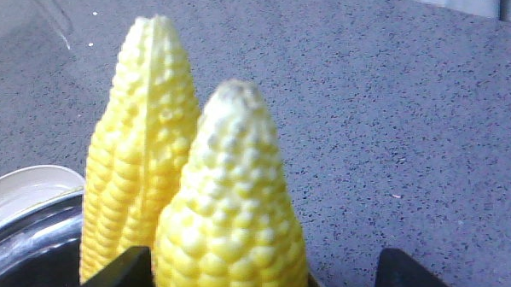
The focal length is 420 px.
sideways offset of the pale plate located at (21, 190) from fingertips = Left 24 cm.
sideways offset of the corn located at (229, 263) from fingertips = Left 1 cm.
depth to the corn located at (229, 263) = 10 cm.
remaining stroke from fingertips to the pale plate located at (21, 190) = 28 cm.
